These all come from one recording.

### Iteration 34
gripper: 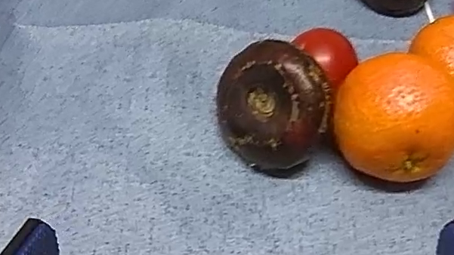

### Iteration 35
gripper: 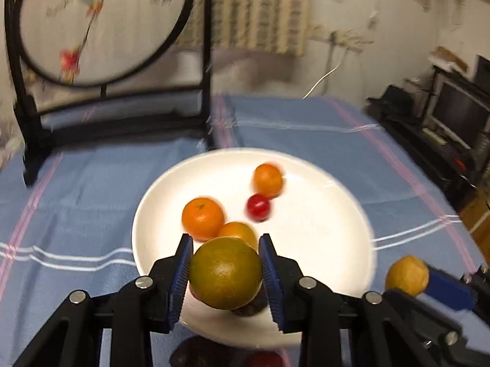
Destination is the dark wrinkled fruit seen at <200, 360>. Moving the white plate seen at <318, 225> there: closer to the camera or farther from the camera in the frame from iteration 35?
Closer.

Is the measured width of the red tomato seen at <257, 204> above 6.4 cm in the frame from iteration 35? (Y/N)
N.

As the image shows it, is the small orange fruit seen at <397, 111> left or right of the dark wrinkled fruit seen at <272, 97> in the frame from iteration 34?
Right.

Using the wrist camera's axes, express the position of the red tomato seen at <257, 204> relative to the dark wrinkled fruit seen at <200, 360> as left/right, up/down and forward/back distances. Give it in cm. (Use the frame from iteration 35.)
Right: 5.4 cm, up: 11.1 cm, forward: 11.5 cm.

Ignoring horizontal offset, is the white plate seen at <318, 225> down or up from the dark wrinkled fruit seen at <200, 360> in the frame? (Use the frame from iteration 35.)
Up.

